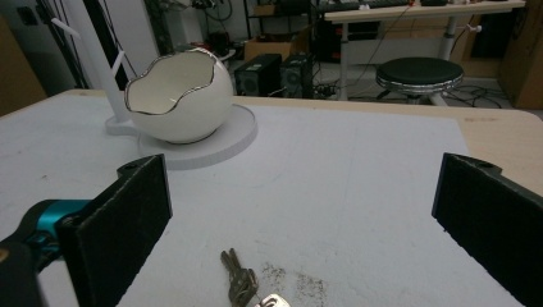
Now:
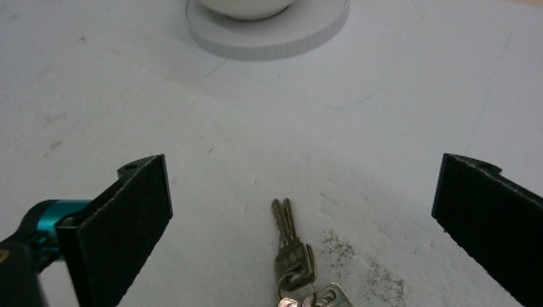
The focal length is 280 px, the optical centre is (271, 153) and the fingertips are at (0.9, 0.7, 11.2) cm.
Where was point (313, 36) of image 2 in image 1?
[235, 145]
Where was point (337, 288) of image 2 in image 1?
[277, 296]
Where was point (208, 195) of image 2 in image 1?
[169, 263]
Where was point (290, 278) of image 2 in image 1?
[240, 297]
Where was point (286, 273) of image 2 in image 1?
[237, 294]
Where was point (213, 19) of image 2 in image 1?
[160, 146]
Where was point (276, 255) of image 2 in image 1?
[229, 288]
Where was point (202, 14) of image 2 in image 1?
[151, 144]
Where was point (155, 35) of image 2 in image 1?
[112, 164]
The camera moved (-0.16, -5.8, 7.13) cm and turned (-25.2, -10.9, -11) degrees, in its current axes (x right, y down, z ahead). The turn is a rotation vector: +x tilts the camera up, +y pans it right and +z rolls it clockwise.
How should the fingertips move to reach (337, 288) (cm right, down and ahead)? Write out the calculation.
Match in image 1: (277, 296)
Lens distortion: small
Without the rotation = (277, 296) rotated by (25.2, 10.9, 11) degrees = (314, 167)
Parallax in y = 167 - 288 = -121 px
Pixels from centre = 167 - 153 = 14 px
Depth = (focal length * move down - pixels from centre * move ahead) / parallax = (280 * (-5.8) - 14 * 7.13) / (-121) = (-1624 - 99.82) / (-121) = -1723.82 / (-121) = 14.2 cm
Right of the camera = (x - centre x) * depth / focal length = (337 - 271) * 14.2 / 280 = 3.3 cm
Down from the camera = (y - centre y) * depth / focal length = (288 - 153) * 14.2 / 280 = 6.8 cm
From the fingertips = (right, down, depth) - fingertips = (3.3, 6.8, 14.2) - (0.9, 0.7, 11.2) = (2.4, 6.1, 3.0) cm
Is that point where the fingertips would close? no
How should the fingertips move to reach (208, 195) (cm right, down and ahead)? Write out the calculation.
Match in image 1: (169, 263)
Lens distortion: small
Without the rotation = (169, 263) rotated by (25.2, 10.9, 11) degrees = (225, 119)
Parallax in y = 119 - 195 = -76 px
Pixels from centre = 119 - 153 = -34 px
Depth = (focal length * move down - pixels from centre * move ahead) / parallax = (280 * (-5.8) - (-34) * 7.13) / (-76) = (-1624 - (-242.42)) / (-76) = -1381.58 / (-76) = 18.2 cm
Right of the camera = (x - centre x) * depth / focal length = (208 - 271) * 18.2 / 280 = -4.1 cm
Down from the camera = (y - centre y) * depth / focal length = (195 - 153) * 18.2 / 280 = 2.7 cm
From the fingertips = (right, down, depth) - fingertips = (-4.1, 2.7, 18.2) - (0.9, 0.7, 11.2) = (-5.0, 2.0, 7.0) cm
Is that point where the fingertips would close? no
